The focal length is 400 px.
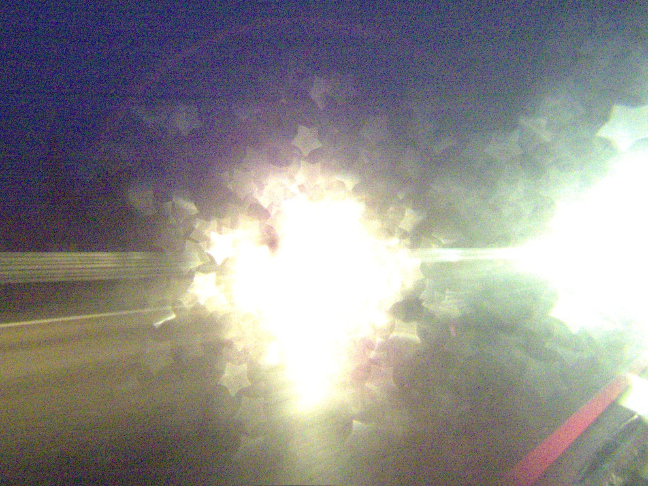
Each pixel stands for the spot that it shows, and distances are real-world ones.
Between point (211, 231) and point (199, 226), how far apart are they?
647 millimetres

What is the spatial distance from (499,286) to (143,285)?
11.0 meters

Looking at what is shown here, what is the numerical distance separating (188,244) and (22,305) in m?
8.78

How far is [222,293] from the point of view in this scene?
10.9 metres

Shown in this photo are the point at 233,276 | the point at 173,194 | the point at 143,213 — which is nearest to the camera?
the point at 233,276

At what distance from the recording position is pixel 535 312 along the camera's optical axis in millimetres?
8785

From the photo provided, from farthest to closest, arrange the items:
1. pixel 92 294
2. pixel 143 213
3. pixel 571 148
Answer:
pixel 143 213
pixel 92 294
pixel 571 148

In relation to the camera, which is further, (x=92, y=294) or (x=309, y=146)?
(x=92, y=294)

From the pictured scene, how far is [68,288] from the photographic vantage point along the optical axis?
1047 cm

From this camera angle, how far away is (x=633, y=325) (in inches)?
303

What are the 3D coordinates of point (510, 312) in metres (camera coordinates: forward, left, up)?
(8.59, -3.83, -1.37)

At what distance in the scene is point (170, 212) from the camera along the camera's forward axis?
50.6ft

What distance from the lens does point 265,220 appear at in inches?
835

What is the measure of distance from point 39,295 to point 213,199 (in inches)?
337

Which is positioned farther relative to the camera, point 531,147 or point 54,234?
point 54,234

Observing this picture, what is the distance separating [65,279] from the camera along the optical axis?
10.0 metres

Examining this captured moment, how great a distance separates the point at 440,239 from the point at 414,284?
15604 mm

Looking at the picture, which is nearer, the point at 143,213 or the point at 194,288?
the point at 194,288

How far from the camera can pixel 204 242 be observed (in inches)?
710

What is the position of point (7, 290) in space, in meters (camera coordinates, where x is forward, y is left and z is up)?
(9.69, 8.04, -1.17)

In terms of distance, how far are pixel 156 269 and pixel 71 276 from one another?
2.25 meters

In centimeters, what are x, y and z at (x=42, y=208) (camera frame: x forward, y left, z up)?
(1265, 931, 109)

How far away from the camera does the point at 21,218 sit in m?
12.2
